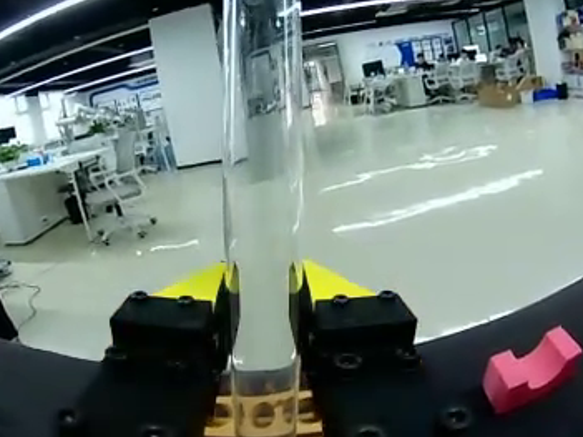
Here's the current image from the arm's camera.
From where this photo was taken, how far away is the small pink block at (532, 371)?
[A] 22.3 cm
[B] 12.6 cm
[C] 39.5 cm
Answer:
A
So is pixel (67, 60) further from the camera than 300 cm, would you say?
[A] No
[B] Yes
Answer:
B
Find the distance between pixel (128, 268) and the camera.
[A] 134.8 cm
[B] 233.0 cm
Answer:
B
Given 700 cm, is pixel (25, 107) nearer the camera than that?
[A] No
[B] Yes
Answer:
B
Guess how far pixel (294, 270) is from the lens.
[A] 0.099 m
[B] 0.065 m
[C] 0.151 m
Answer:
A
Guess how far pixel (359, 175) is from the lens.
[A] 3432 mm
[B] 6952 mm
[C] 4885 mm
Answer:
A
